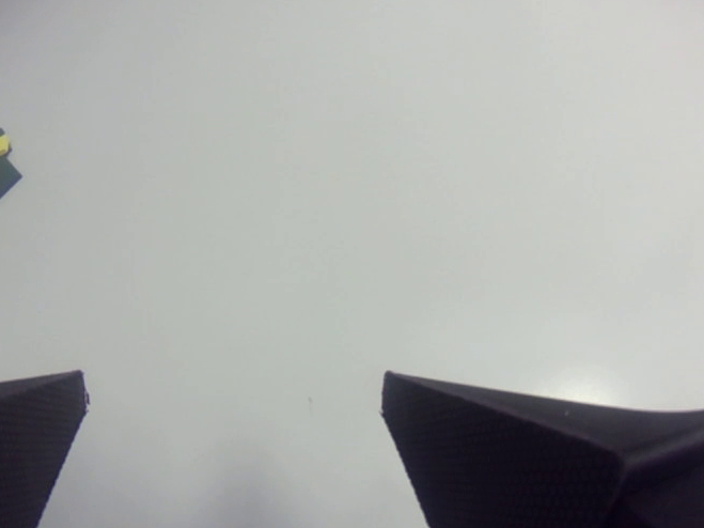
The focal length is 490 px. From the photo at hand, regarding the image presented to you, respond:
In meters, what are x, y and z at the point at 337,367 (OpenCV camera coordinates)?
(-0.006, 0.050, 0.234)

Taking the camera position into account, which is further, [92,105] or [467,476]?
[92,105]

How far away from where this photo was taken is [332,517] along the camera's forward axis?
199mm

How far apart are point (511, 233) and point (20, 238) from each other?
323 mm

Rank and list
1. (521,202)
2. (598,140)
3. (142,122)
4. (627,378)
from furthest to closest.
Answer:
(142,122)
(598,140)
(521,202)
(627,378)

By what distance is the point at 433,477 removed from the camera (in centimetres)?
9.5

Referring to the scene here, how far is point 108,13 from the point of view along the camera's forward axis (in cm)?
44.1

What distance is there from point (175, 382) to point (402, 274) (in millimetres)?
130

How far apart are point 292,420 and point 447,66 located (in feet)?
0.876

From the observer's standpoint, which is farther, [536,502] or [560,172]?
[560,172]

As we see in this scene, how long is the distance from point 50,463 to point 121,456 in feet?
0.520

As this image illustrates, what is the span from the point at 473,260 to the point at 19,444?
23.0cm

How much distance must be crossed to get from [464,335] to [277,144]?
6.65 inches

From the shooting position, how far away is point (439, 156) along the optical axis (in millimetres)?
296

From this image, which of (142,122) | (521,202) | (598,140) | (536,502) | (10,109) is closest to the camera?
(536,502)

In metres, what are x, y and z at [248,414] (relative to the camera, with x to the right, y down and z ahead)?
(-0.048, 0.073, 0.225)

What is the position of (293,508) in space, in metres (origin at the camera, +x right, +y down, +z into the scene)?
(-0.022, 0.110, 0.201)

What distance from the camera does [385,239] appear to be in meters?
0.268

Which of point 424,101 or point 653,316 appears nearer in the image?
point 653,316

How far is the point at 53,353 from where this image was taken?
0.244 m

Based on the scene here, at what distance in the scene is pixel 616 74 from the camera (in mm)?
329

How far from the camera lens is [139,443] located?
0.218m

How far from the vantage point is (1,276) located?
0.274 m
